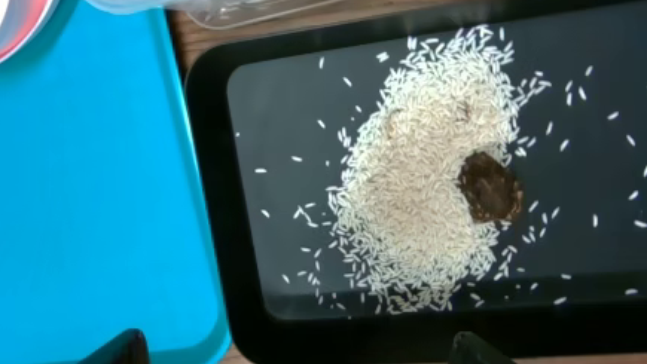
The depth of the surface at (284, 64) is 28.1 centimeters.
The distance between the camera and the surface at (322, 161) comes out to 29.0 centimeters.
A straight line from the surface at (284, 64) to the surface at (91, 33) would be 12.4 centimeters long.
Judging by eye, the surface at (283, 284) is 31.1 centimeters from the camera.
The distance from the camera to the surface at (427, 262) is 29.6 centimeters.
